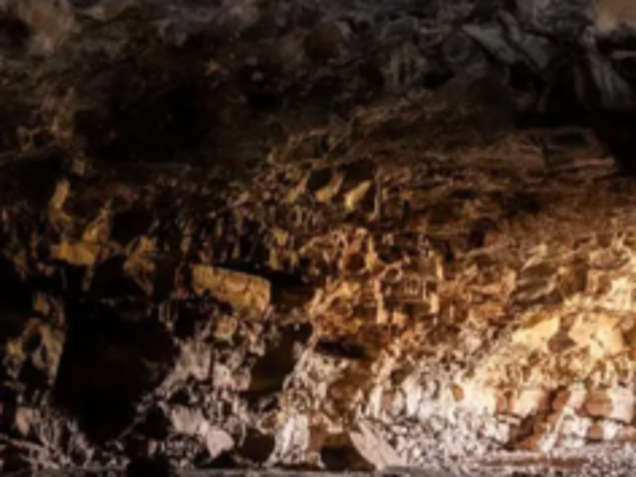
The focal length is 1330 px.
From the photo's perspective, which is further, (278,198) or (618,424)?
(618,424)

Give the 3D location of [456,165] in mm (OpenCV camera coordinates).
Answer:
(1304, -682, 12508)

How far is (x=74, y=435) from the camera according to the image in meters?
15.5

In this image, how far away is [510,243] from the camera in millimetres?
15264

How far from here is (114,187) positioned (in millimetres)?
12512

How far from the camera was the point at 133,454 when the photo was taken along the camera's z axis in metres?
16.0

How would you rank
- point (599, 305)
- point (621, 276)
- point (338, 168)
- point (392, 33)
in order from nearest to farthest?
1. point (392, 33)
2. point (338, 168)
3. point (621, 276)
4. point (599, 305)

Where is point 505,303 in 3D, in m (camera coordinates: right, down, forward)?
(2.47, 0.85, 17.42)

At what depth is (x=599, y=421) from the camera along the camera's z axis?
24201mm

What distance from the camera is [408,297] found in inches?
657

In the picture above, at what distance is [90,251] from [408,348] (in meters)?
5.99

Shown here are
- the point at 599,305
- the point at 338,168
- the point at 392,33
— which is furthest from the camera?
the point at 599,305

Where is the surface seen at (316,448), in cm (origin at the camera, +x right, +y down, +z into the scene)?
(-2, 289, 1827)

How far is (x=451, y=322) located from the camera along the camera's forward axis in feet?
58.2

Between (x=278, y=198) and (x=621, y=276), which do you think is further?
(x=621, y=276)

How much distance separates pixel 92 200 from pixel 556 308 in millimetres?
8398

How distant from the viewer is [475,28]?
947cm

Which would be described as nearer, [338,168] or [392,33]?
[392,33]

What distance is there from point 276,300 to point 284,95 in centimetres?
516

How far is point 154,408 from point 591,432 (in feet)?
36.0

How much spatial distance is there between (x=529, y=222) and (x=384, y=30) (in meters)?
5.28

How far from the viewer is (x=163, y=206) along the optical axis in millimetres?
13129

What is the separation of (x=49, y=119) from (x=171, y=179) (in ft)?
5.65
